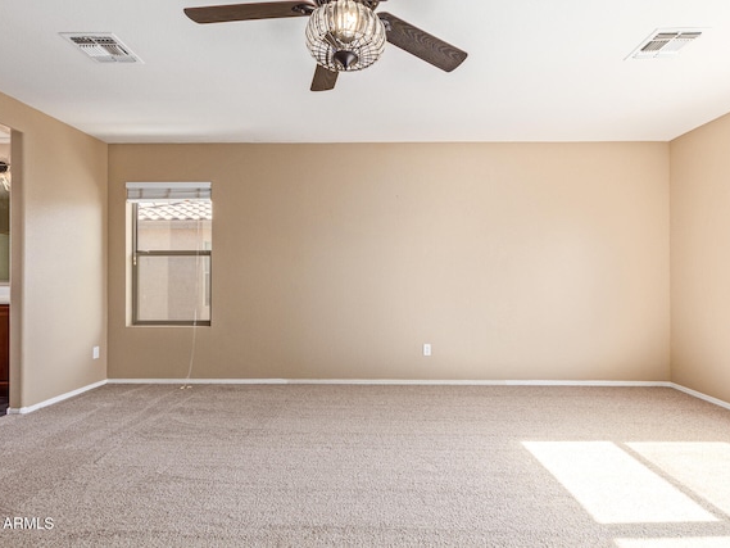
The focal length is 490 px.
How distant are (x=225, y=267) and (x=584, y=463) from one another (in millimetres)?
3656

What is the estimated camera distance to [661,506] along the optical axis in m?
2.30

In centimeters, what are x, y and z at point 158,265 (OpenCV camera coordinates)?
(-218, -9, 523)

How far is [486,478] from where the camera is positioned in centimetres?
263

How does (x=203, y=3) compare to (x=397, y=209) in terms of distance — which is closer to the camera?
(x=203, y=3)

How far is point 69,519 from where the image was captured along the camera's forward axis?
221cm

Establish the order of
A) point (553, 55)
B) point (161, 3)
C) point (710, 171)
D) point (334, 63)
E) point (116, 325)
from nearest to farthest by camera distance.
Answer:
point (334, 63) → point (161, 3) → point (553, 55) → point (710, 171) → point (116, 325)

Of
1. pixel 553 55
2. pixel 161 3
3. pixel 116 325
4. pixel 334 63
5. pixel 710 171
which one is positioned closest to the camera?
pixel 334 63

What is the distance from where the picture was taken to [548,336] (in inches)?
193

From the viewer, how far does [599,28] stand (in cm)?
265

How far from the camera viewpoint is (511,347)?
4.90m

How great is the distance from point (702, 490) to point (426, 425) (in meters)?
1.68

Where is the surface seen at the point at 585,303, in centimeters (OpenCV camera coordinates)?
(220, 30, 487)

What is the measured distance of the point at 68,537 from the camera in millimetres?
2062

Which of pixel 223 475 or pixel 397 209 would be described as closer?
pixel 223 475

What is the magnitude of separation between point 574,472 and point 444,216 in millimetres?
2833

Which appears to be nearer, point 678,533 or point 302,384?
point 678,533

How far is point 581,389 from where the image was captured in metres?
4.65

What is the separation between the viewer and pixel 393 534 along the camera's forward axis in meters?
2.07

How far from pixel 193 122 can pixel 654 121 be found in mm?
4051

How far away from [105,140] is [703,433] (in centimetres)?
576

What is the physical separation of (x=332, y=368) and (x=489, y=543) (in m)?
3.09

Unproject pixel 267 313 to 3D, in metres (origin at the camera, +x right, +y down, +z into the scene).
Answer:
(-0.98, 0.40, 4.99)
